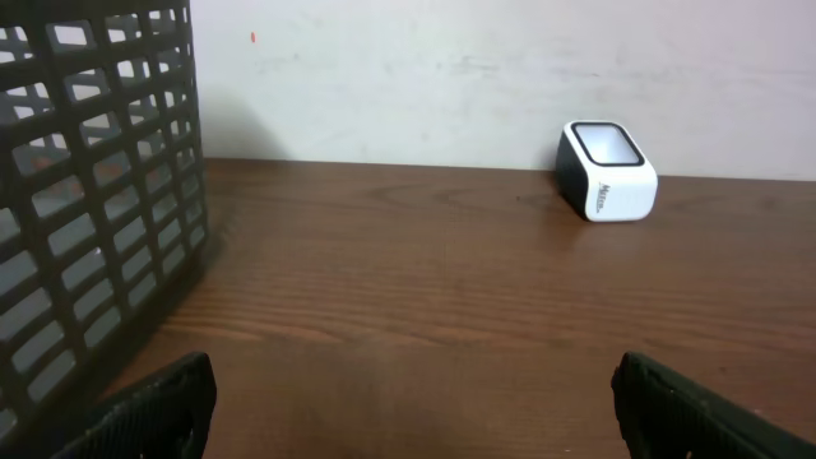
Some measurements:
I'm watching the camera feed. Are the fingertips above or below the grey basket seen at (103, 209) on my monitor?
below
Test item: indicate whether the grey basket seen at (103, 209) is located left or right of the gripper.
left
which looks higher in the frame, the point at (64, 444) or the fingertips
the fingertips
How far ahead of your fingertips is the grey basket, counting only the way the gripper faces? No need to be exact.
14 cm
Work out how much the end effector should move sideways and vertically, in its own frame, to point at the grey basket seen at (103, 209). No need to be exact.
17 cm to the left and 2 cm down
